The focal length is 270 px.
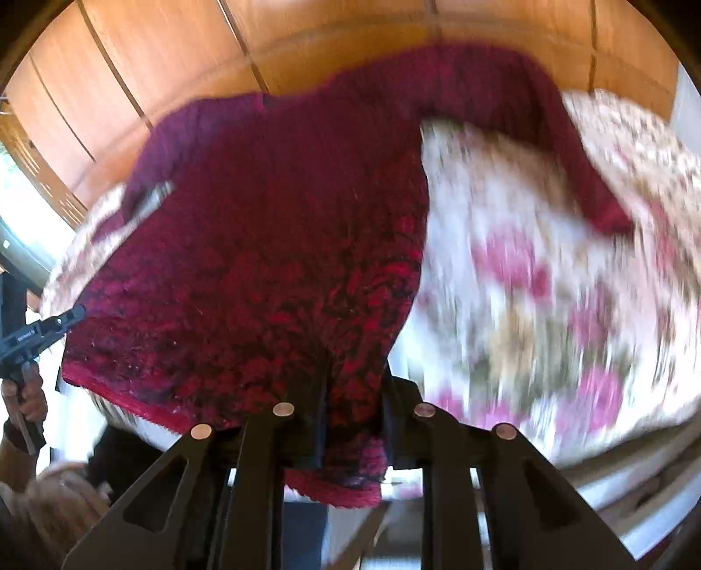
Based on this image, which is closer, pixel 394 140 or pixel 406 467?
pixel 406 467

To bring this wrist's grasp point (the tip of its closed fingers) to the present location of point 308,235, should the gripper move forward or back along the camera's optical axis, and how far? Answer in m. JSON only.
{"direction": "forward", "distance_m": 0.068}

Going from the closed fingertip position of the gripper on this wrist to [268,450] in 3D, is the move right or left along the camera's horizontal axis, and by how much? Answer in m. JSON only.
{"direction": "left", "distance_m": 0.022}

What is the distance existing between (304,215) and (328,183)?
0.041 m

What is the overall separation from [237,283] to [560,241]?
257mm

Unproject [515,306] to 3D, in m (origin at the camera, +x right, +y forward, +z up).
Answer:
(0.110, 0.156, -0.008)

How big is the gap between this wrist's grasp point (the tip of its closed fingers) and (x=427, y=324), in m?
0.063

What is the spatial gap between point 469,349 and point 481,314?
25mm

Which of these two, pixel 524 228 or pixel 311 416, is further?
pixel 524 228

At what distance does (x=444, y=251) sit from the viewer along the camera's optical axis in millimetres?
187

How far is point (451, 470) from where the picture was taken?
0.050 meters

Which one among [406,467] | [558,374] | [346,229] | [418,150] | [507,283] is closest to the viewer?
[406,467]

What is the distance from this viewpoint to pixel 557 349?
0.135 meters

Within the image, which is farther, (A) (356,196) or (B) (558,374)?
(A) (356,196)

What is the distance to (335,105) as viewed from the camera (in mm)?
293

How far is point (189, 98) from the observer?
44.3 cm

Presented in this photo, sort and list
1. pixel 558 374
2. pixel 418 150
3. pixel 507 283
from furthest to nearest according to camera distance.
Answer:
pixel 418 150, pixel 507 283, pixel 558 374

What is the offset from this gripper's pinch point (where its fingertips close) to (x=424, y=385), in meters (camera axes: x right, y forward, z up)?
(0.043, 0.021, -0.018)

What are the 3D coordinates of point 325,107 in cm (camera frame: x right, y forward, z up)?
(-3.3, 29.7, 25.0)

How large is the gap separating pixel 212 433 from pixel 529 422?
165 millimetres

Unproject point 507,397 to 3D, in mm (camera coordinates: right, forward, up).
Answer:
(95, 134, -63)

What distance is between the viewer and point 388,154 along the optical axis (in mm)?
232

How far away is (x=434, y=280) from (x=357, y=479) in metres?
0.135

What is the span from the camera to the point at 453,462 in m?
0.052

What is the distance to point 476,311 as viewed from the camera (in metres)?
0.161

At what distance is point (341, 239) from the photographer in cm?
18.8

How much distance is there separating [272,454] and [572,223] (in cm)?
26.6
